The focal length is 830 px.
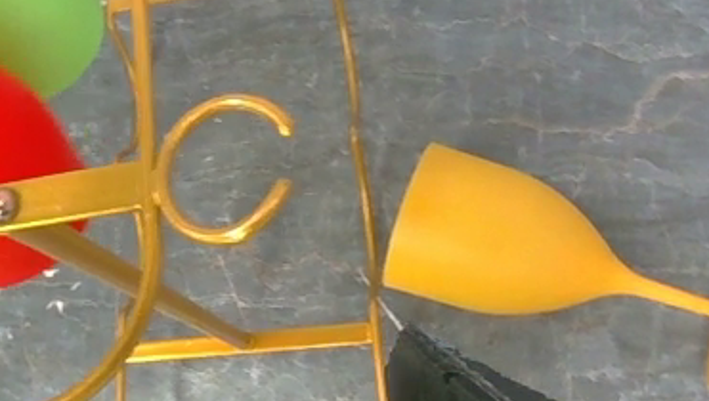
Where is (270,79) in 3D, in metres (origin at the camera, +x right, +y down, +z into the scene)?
(-0.058, -0.081, 0.557)

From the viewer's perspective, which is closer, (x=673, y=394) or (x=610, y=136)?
(x=673, y=394)

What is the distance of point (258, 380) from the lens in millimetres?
502

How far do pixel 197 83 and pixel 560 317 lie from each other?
27.4 centimetres

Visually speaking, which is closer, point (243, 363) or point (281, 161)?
point (243, 363)

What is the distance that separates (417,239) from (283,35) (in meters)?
0.199

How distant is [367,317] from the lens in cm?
50.1

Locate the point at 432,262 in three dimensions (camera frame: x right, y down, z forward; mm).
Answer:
(37, 32, 439)

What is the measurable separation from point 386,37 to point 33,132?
30.9cm

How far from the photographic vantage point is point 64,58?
0.348 m

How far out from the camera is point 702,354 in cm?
47.9

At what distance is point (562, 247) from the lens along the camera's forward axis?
441mm

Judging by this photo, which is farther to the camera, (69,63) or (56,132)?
(69,63)

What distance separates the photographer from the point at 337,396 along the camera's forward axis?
494 mm

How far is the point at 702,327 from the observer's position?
0.483 metres

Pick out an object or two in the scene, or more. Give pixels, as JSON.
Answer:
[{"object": "wine glass rack", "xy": [54, 195]}]

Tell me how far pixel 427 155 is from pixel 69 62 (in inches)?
7.62

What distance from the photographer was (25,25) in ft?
1.067
